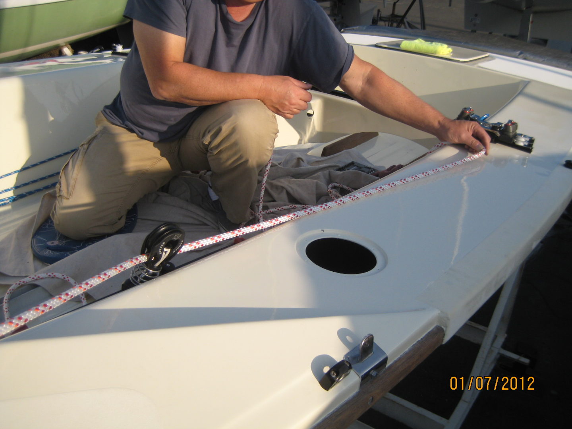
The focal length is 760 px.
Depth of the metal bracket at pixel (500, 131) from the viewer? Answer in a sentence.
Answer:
The camera sees the metal bracket at pixel (500, 131) at a depth of 200 centimetres.
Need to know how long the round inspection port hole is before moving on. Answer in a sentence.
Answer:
The object referred to as the round inspection port hole is roughly 16 centimetres long.
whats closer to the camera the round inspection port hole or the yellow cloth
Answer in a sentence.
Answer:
Looking at the round inspection port hole and the yellow cloth, the camera sits closer to the round inspection port hole.
